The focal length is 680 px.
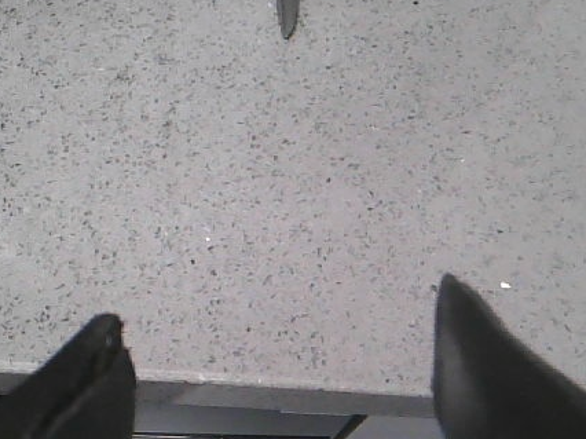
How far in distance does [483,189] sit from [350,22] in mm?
116

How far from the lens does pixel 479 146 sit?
0.334 meters

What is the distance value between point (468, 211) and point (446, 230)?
0.052 ft

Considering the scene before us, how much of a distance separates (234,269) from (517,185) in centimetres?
14.2

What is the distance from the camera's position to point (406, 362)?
28.0 centimetres

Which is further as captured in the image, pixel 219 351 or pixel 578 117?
pixel 578 117

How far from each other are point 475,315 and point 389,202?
0.206 metres

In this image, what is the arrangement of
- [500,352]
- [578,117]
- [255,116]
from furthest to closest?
[578,117], [255,116], [500,352]

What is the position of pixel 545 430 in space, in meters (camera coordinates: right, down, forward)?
(0.028, 0.023, 0.078)

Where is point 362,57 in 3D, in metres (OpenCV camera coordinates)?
(0.037, -0.085, 0.352)

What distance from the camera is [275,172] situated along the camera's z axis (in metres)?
0.313

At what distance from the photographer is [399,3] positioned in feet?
1.227

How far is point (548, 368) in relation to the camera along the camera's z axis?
93 millimetres

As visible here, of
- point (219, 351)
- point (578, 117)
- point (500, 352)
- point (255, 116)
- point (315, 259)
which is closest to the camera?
point (500, 352)

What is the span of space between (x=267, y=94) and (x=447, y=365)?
0.240 m

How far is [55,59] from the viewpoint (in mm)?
327

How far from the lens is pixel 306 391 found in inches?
10.68

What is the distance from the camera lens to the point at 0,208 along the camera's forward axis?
0.287 meters

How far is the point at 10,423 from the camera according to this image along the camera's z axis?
0.081 meters

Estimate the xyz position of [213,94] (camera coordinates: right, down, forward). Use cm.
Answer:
(-3.9, -6.2, 32.9)

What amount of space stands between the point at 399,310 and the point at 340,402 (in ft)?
0.147

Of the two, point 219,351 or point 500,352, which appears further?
point 219,351

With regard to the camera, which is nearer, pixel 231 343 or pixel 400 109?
pixel 231 343
